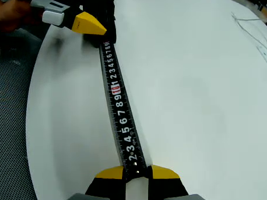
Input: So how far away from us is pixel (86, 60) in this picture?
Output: 179mm
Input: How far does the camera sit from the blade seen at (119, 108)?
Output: 131mm
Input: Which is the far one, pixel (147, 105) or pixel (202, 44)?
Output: pixel (202, 44)
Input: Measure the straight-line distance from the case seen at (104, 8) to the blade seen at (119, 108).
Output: 163mm
